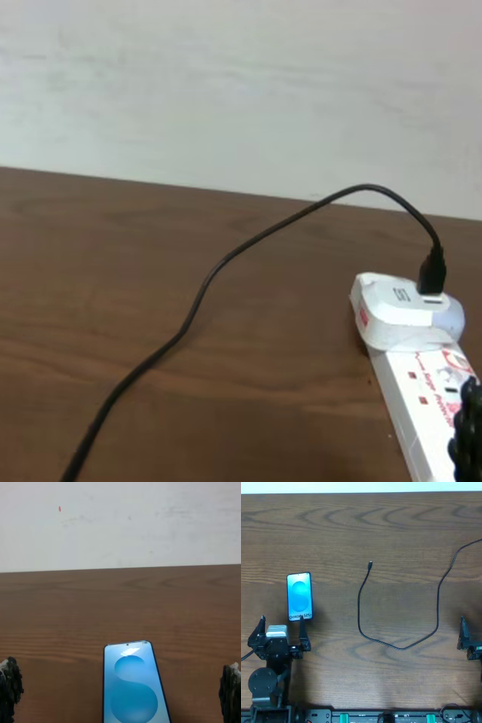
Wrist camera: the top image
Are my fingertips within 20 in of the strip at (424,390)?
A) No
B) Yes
B) Yes
